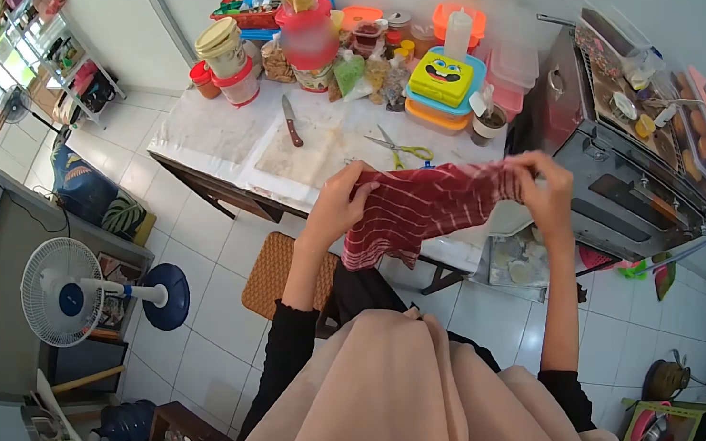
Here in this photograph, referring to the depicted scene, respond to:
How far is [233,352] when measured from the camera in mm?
1245

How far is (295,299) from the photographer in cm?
37.5

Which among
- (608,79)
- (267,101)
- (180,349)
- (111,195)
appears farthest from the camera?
(180,349)

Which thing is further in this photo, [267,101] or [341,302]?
[267,101]

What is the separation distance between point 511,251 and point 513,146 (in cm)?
47.4

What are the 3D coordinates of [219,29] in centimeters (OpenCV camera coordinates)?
(-35.0, -48.9, 58.1)

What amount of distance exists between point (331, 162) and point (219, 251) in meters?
1.015

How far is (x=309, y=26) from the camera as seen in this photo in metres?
0.598

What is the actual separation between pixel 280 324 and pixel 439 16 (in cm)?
82.4

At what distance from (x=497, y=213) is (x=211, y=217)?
1444mm

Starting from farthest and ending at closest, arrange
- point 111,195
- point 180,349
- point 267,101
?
point 180,349, point 111,195, point 267,101

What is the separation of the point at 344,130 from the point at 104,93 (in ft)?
9.038

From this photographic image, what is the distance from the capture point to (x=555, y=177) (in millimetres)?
271

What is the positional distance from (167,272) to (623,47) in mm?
2067

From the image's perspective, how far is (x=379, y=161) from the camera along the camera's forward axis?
0.710m

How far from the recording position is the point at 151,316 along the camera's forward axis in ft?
4.397

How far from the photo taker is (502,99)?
0.708m

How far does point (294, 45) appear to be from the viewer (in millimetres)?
630

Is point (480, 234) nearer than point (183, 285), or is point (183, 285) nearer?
point (480, 234)

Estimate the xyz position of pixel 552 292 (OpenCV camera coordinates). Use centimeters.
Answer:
(26.3, 9.8, 31.4)

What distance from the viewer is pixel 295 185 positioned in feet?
2.330

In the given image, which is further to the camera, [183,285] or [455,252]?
[183,285]

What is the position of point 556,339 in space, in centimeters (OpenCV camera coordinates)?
(27.4, 16.5, 30.3)
